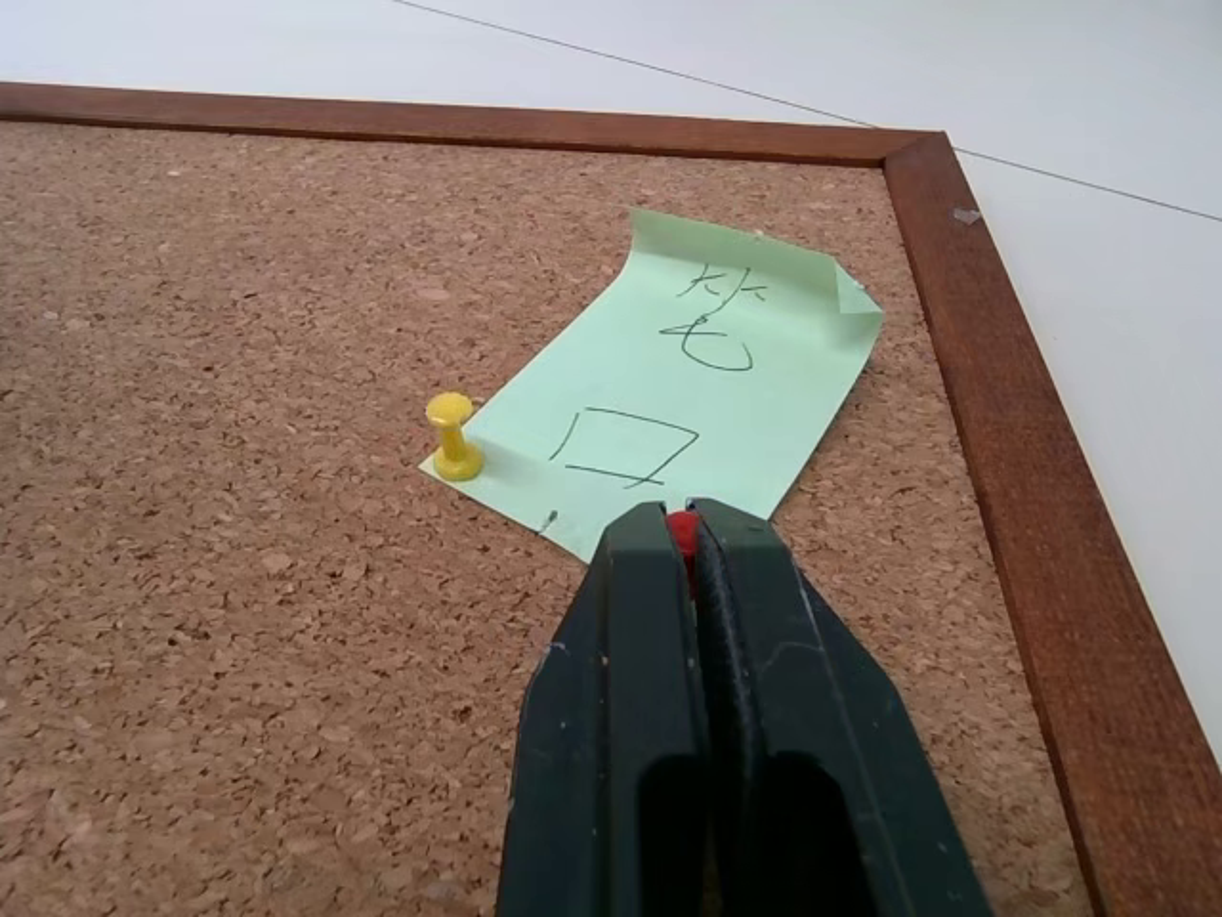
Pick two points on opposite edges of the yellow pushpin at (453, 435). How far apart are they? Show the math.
Actual size ~ 1.4 cm
Opposite edges: (447, 392), (461, 480)
Apparent size = sqrt((461 - 447)**2 + (480 - 392)**2) = 89 px
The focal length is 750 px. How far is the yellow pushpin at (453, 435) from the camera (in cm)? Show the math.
Depth = focal length * actual size / apparent size = 750 * 1.4 / 89 = 11.8 cm
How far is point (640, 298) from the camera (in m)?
0.144
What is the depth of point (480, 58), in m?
0.250
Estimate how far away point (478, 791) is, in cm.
8.4
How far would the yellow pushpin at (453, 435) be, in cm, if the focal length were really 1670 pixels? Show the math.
Depth = focal length * actual size / apparent size = 1670 * 1.4 / 89 = 26.3 cm
